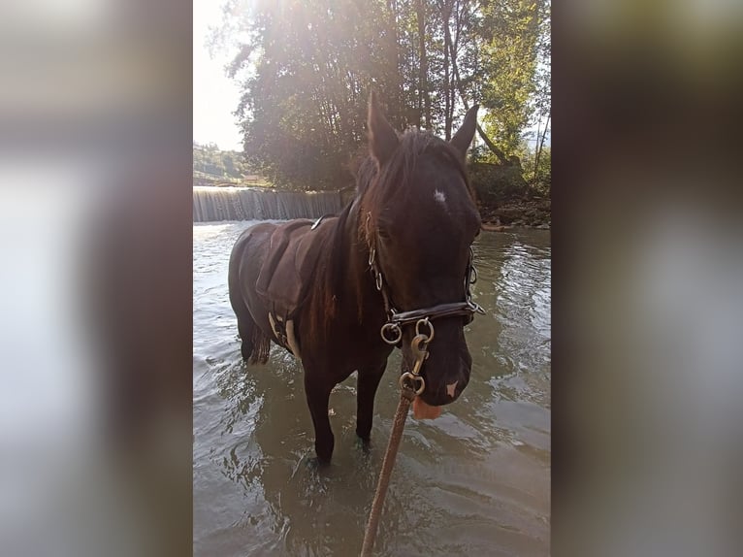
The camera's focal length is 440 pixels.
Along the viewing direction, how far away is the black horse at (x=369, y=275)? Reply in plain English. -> It's about 177 centimeters away.
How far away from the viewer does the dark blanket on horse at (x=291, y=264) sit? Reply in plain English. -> Depth: 234 centimeters.
